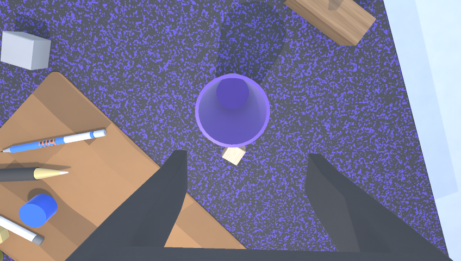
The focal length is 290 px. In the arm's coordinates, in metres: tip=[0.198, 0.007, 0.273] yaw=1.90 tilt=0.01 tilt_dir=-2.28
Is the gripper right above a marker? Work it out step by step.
Marker: pixel (27, 174)
Spot straight below the gripper: (239, 100)
Offset right in the image ≈ -0.268 m
Offset up in the image ≈ -0.102 m
Image right, in the arm's axes = (cos(yaw), sin(yaw)) = (cos(1.90), sin(1.90)) = (-0.323, 0.946)
Image up, in the arm's axes = (-sin(yaw), cos(yaw)) = (-0.946, -0.323)
Move = offset right × image right + offset up × image up = -0.268 × (-0.323, 0.946) + (-0.102) × (-0.946, -0.323) = (0.183, -0.221) m
Goal = tip + move = (0.198, 0.007) + (0.183, -0.221) = (0.381, -0.214) m
Distance to move = √(0.183² + (-0.221)²) = 0.287 m
Lined up (within 0.02 m)? 0.287 ≥ 0.02, so no
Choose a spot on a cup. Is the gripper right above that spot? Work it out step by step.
Cup: pixel (232, 110)
Spot straight below the gripper: (239, 100)
Offset right in the image ≈ -0.008 m
Offset up in the image ≈ -0.012 m
Image right, in the arm's axes = (cos(yaw), sin(yaw)) = (cos(1.90), sin(1.90)) = (-0.323, 0.946)
Image up, in the arm's axes = (-sin(yaw), cos(yaw)) = (-0.946, -0.323)
Move = offset right × image right + offset up × image up = -0.008 × (-0.323, 0.946) + (-0.012) × (-0.946, -0.323) = (0.014, -0.004) m
Goal = tip + move = (0.198, 0.007) + (0.014, -0.004) = (0.212, 0.003) m
Distance to move = √(0.014² + (-0.004)²) = 0.015 m
Lined up (within 0.02 m)? 0.015 < 0.02, so yes
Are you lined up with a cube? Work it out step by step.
Cube: pixel (25, 50)
Spot straight below the gripper: (239, 100)
Offset right in the image ≈ -0.234 m
Offset up in the image ≈ 0.052 m
Image right, in the arm's axes = (cos(yaw), sin(yaw)) = (cos(1.90), sin(1.90)) = (-0.323, 0.946)
Image up, in the arm's axes = (-sin(yaw), cos(yaw)) = (-0.946, -0.323)
Move = offset right × image right + offset up × image up = -0.234 × (-0.323, 0.946) + 0.052 × (-0.946, -0.323) = (0.026, -0.238) m
Goal = tip + move = (0.198, 0.007) + (0.026, -0.238) = (0.224, -0.231) m
Distance to move = √(0.026² + (-0.238)²) = 0.239 m
Lined up (within 0.02 m)? 0.239 ≥ 0.02, so no
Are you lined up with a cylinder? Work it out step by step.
Cylinder: pixel (38, 210)
Spot straight below the gripper: (239, 100)
Offset right in the image ≈ -0.256 m
Offset up in the image ≈ -0.148 m
Image right, in the arm's axes = (cos(yaw), sin(yaw)) = (cos(1.90), sin(1.90)) = (-0.323, 0.946)
Image up, in the arm's axes = (-sin(yaw), cos(yaw)) = (-0.946, -0.323)
Move = offset right × image right + offset up × image up = -0.256 × (-0.323, 0.946) + (-0.148) × (-0.946, -0.323) = (0.223, -0.194) m
Goal = tip + move = (0.198, 0.007) + (0.223, -0.194) = (0.421, -0.187) m
Distance to move = √(0.223² + (-0.194)²) = 0.296 m
Lined up (within 0.02 m)? 0.296 ≥ 0.02, so no
